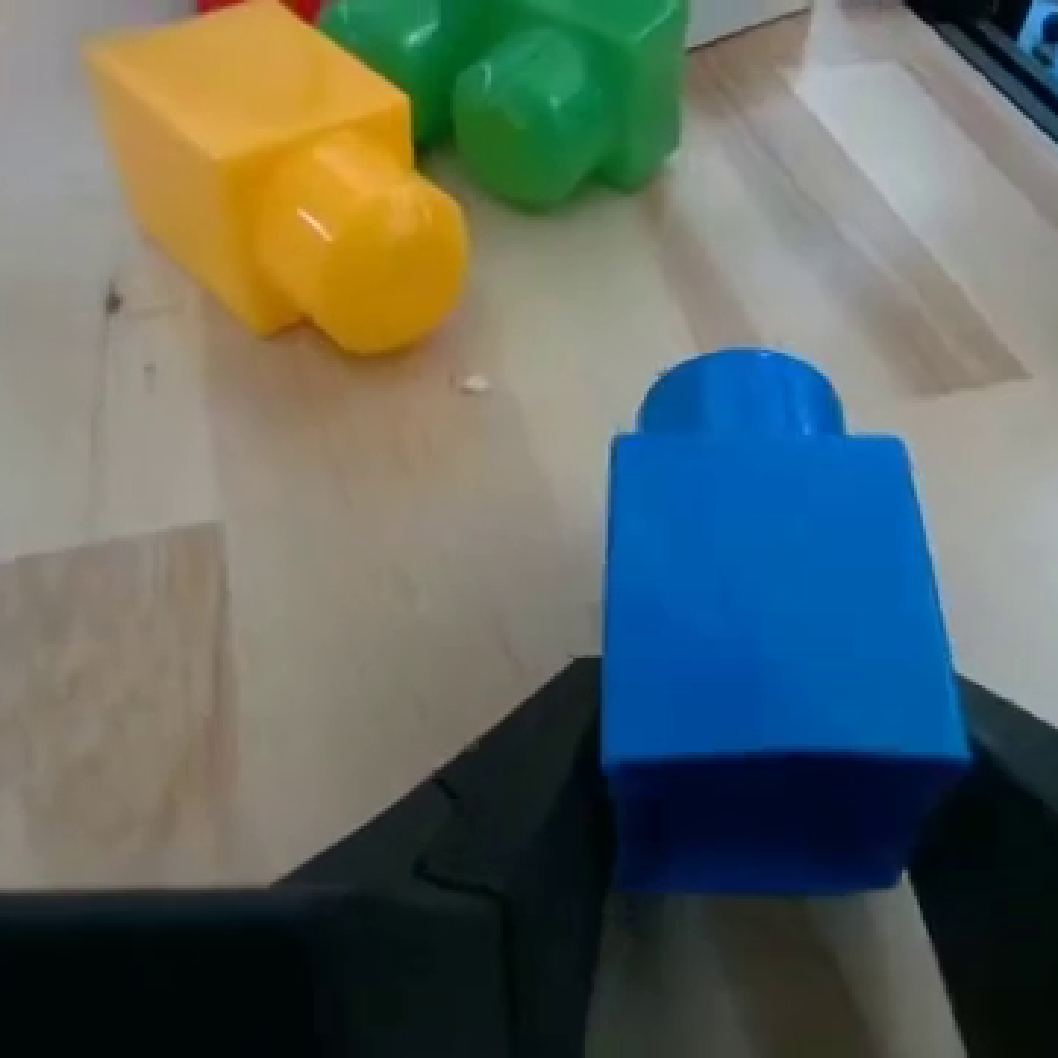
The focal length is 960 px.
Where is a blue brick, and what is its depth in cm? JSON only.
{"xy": [780, 706], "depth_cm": 7.7}
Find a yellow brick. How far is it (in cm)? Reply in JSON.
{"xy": [260, 130], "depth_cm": 13.1}
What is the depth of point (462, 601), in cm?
12.3
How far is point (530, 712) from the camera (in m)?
0.088
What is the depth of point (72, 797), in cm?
10.1
